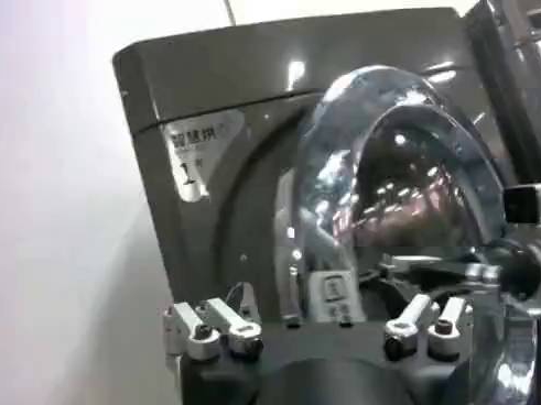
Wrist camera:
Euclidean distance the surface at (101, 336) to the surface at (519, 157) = 120.9cm
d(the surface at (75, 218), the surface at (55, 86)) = 44.9cm
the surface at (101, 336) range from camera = 112.1cm
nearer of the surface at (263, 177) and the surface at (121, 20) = the surface at (263, 177)
